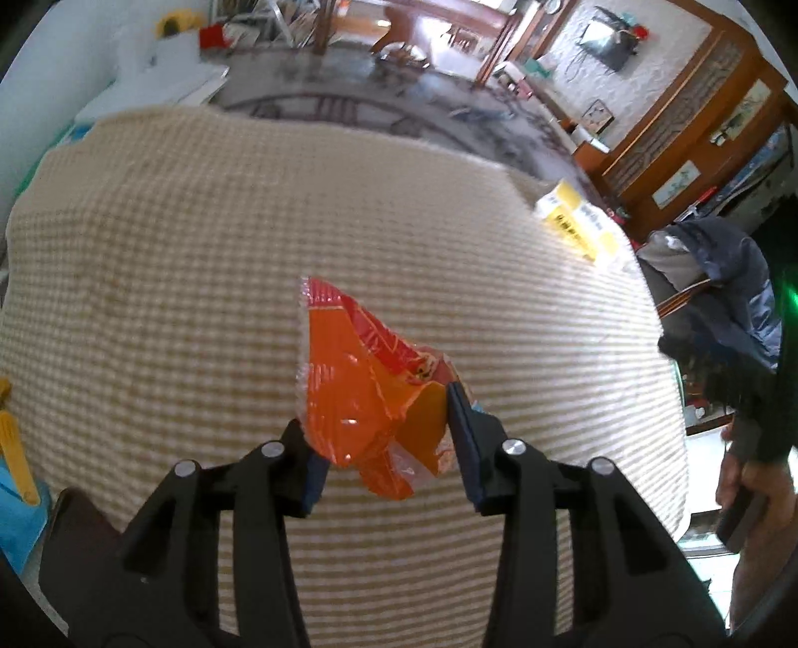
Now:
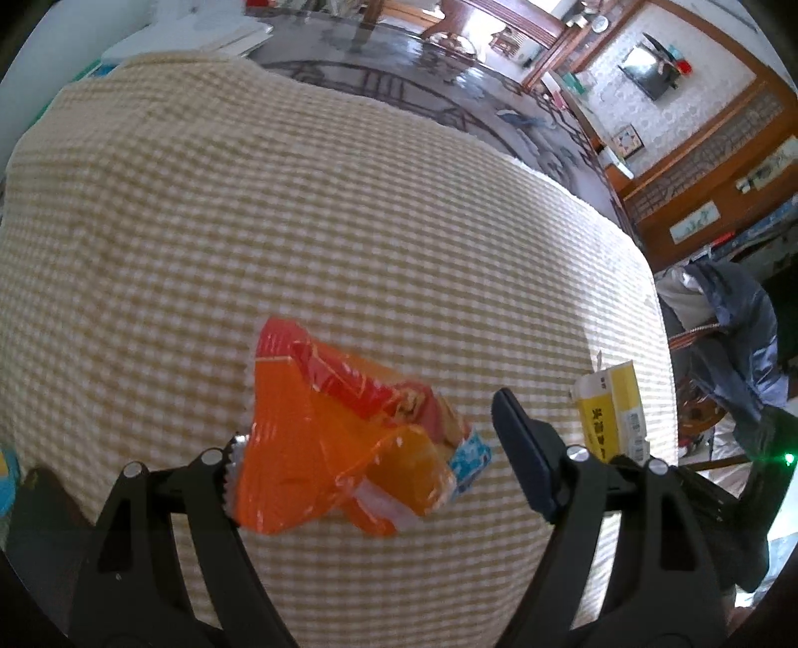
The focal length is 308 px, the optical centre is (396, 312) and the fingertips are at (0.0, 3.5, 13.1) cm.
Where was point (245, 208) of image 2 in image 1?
[225, 242]
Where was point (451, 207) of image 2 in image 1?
[413, 211]
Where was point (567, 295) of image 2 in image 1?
[535, 273]
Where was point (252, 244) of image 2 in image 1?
[234, 272]
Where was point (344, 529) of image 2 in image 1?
[364, 494]
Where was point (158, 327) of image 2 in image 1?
[165, 352]
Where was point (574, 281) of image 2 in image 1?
[540, 259]
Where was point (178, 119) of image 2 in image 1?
[156, 171]
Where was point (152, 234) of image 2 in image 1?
[149, 275]
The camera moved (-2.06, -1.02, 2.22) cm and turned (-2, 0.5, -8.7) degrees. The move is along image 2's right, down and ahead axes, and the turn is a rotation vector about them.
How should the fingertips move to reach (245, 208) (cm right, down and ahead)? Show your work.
In image 1: (225, 242)
Lens distortion: too large to triangulate
Depth ~ 16.7 cm
Right of the camera ~ -9.4 cm
Down from the camera ~ -6.5 cm
Offset = (right, down, depth) - fingertips = (-9.4, -6.5, 16.7) - (0.0, 3.5, 13.1) = (-9.4, -10.0, 3.6) cm
Would the fingertips close on that exact spot? no
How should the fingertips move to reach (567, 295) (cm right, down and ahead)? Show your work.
In image 1: (535, 273)
Lens distortion: too large to triangulate
Depth ~ 25.0 cm
Right of the camera ~ 15.6 cm
Down from the camera ~ -1.6 cm
Offset = (right, down, depth) - fingertips = (15.6, -1.6, 25.0) - (0.0, 3.5, 13.1) = (15.6, -5.1, 11.9) cm
Would the fingertips close on that exact spot? no
